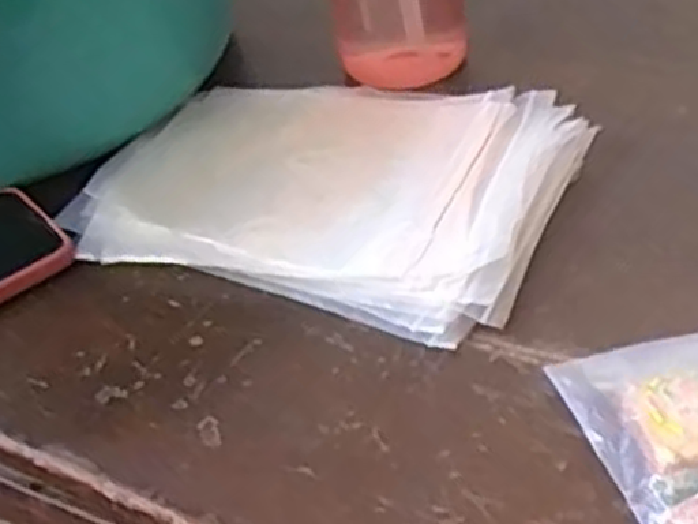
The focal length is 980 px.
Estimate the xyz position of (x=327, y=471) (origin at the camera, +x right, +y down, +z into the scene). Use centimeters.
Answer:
(-0.8, 7.6, 36.3)

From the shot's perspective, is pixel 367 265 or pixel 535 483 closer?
pixel 535 483

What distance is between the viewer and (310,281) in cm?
43.8

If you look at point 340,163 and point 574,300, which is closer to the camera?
point 574,300

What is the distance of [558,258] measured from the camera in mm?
435

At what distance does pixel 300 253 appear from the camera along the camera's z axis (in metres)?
0.450

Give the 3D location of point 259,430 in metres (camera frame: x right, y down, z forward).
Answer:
(-0.034, 0.064, 0.381)

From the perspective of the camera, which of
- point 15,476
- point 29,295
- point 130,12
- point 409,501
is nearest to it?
point 409,501

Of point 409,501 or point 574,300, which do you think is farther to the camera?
point 574,300

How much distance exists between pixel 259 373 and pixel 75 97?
224mm

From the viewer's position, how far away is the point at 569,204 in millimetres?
457

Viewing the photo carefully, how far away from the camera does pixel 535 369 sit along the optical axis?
15.49 inches

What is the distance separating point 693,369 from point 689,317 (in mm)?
52

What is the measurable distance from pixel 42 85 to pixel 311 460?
0.263 m

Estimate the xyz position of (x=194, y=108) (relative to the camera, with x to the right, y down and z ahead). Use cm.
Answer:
(-8.7, -8.6, 55.0)

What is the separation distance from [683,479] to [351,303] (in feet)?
0.506

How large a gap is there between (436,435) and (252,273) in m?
0.122

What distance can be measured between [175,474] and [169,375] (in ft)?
0.167

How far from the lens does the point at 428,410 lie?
1.253 feet

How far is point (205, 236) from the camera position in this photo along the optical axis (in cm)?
46.0

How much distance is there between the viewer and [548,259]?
1.427ft

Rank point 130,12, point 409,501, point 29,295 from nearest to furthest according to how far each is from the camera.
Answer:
1. point 409,501
2. point 29,295
3. point 130,12

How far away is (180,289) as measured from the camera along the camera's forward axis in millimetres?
446
